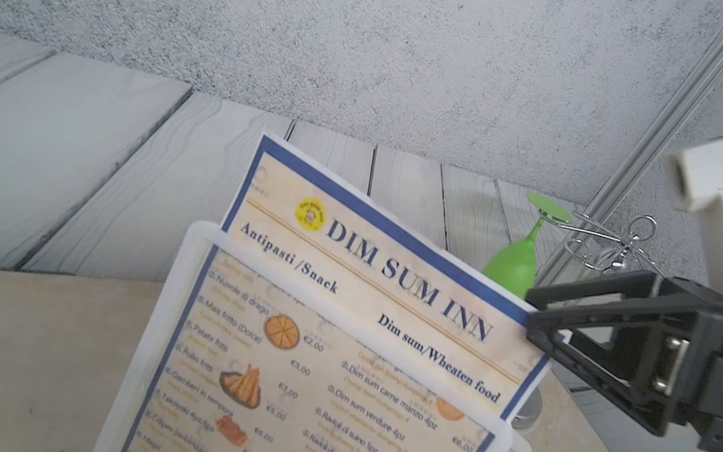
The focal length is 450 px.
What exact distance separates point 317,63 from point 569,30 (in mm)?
362

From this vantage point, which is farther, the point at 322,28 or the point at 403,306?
the point at 322,28

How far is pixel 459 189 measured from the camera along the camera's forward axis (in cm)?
74.3

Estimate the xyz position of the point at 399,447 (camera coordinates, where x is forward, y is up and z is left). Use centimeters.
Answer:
(25.8, -12.4, -2.3)

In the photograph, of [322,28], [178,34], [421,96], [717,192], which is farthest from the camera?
[421,96]

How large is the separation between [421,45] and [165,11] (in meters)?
0.290

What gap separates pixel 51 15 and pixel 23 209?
18.7 centimetres

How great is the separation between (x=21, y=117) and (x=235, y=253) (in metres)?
0.335

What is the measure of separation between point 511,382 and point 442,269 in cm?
7.2

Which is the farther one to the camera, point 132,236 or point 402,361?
point 132,236

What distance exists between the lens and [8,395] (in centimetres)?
40.9

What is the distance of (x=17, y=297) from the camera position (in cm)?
48.7

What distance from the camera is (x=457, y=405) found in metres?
0.250

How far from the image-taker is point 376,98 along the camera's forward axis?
23.89 inches

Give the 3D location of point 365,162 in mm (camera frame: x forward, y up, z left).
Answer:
(652, 79, -9)

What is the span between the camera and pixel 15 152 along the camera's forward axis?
1.545 ft

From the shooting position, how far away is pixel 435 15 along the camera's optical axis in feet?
1.874

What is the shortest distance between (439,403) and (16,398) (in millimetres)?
394

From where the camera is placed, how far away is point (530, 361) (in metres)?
0.242

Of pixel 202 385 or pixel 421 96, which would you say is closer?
pixel 202 385

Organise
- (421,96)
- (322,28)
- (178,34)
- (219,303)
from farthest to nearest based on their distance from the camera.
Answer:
(421,96), (322,28), (178,34), (219,303)

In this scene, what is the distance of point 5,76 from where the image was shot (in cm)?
44.1

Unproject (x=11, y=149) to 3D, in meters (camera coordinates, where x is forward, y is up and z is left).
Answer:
(0.469, 0.067, 0.340)
